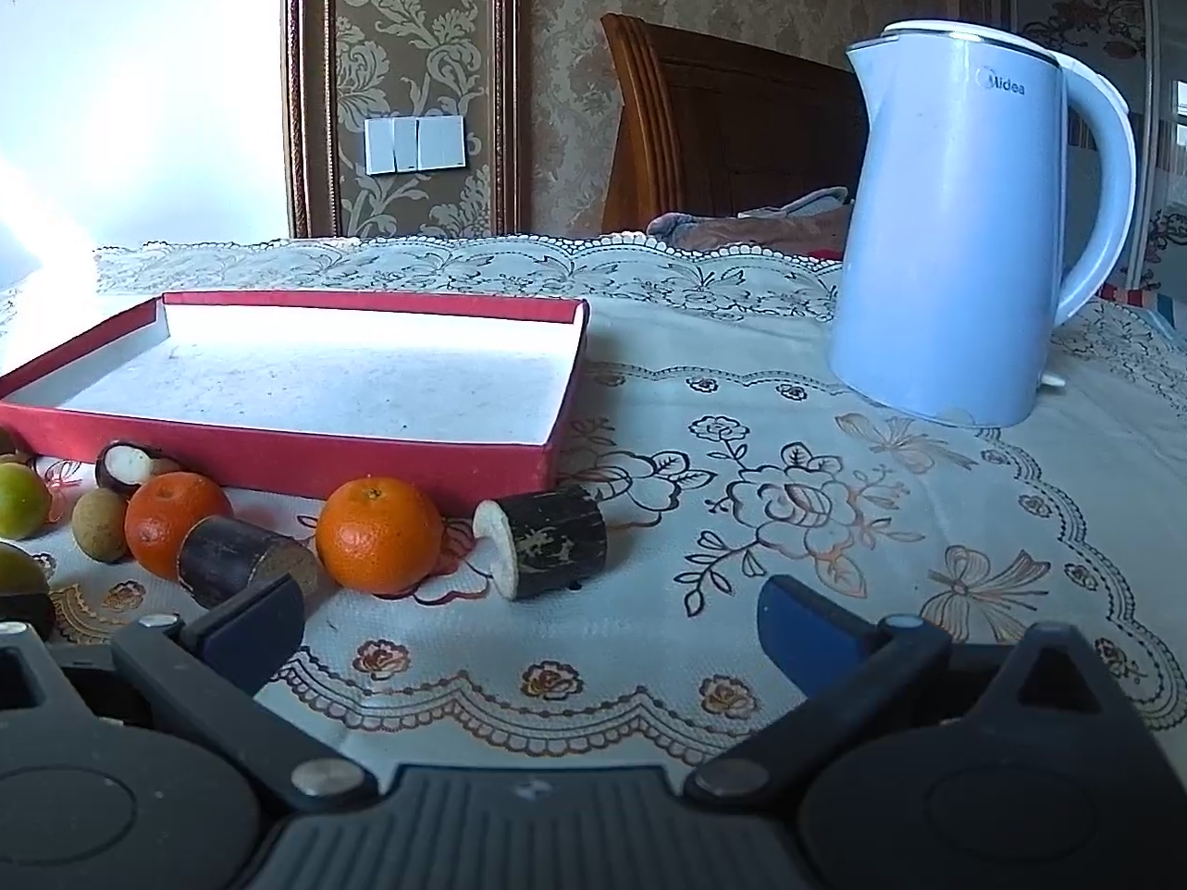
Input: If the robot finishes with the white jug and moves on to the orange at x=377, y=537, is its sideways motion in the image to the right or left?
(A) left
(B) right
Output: A
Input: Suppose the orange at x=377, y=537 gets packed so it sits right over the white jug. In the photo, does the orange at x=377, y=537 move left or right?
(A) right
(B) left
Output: A
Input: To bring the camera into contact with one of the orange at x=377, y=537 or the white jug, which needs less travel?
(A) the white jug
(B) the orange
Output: B
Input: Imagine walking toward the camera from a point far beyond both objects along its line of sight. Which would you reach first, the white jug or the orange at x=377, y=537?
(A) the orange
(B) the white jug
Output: B
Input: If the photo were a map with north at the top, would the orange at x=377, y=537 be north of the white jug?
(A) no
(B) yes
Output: A
